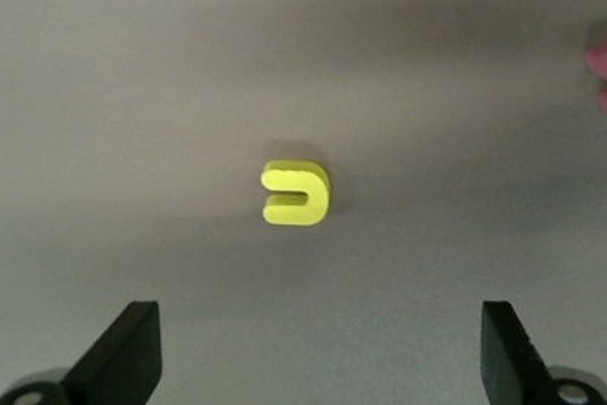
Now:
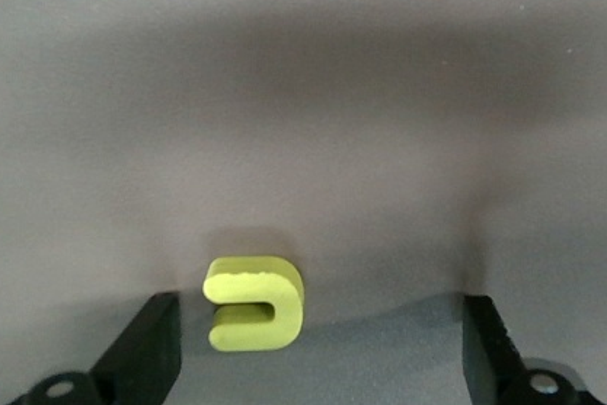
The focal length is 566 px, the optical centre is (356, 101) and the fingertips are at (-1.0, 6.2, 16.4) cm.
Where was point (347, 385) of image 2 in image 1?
[358, 256]
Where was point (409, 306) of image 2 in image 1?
[404, 202]
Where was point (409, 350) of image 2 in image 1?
[402, 236]
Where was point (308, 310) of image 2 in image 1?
[332, 201]
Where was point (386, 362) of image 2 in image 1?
[385, 243]
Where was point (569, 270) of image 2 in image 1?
[521, 186]
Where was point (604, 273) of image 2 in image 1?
[546, 191]
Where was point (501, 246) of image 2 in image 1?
[473, 166]
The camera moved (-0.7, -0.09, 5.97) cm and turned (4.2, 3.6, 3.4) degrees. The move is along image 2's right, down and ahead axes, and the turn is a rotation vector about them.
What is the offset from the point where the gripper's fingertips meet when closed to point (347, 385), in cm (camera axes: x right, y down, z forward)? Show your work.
Match in image 1: (358, 256)
Lens distortion: small
With the camera's turn undone = (358, 256) rotated by (-4.2, -3.6, -3.4) degrees = (333, 302)
Shift in y = 302 - 385 = -83 px
Pixels from centre = 302 - 101 = 201 px
Depth = (focal length * move down - pixels from centre * move ahead) / shift = (566 * (-0.09) - 201 * 5.97) / (-83) = (-50.94 - 1199.97) / (-83) = -1250.91 / (-83) = 15.1 cm
Right of the camera = (x - centre x) * depth / focal length = (347 - 356) * 15.1 / 566 = -0.2 cm
Down from the camera = (y - centre y) * depth / focal length = (385 - 101) * 15.1 / 566 = 7.6 cm
Offset = (right, down, depth) - fingertips = (-0.2, 7.6, 15.1) - (-1.0, 6.2, 16.4) = (0.8, 1.4, -1.3) cm
Between the fingers? maybe
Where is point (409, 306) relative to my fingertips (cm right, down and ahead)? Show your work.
Match in image 1: (404, 202)
Lens distortion: small
With the camera's turn undone = (404, 202) rotated by (-4.2, -3.6, -3.4) degrees = (376, 243)
Shift in y = 243 - 306 = -63 px
Pixels from centre = 243 - 101 = 142 px
Depth = (focal length * move down - pixels from centre * move ahead) / shift = (566 * (-0.09) - 142 * 5.97) / (-63) = (-50.94 - 847.74) / (-63) = -898.68 / (-63) = 14.3 cm
Right of the camera = (x - centre x) * depth / focal length = (409 - 356) * 14.3 / 566 = 1.3 cm
Down from the camera = (y - centre y) * depth / focal length = (306 - 101) * 14.3 / 566 = 5.2 cm
Offset = (right, down, depth) - fingertips = (1.3, 5.2, 14.3) - (-1.0, 6.2, 16.4) = (2.3, -1.0, -2.1) cm
Between the fingers? maybe
